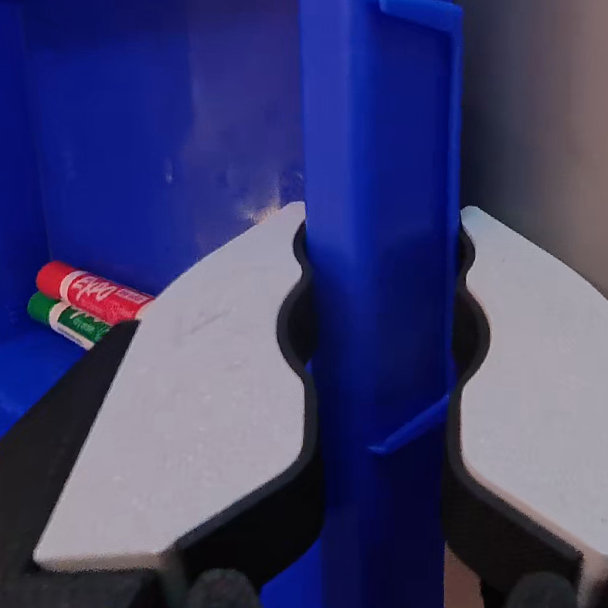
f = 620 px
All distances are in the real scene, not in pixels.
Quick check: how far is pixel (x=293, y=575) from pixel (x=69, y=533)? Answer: The vector from pixel (x=293, y=575) to pixel (x=69, y=533) has a length of 95mm.
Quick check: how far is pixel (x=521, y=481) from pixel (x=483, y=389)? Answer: The vector from pixel (x=521, y=481) to pixel (x=483, y=389) has a length of 14mm.
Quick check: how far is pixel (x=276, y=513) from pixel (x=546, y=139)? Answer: The vector from pixel (x=276, y=513) to pixel (x=546, y=139) has a length of 95mm.
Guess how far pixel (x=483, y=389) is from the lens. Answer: Pixel (x=483, y=389) appears at a camera distance of 81mm.
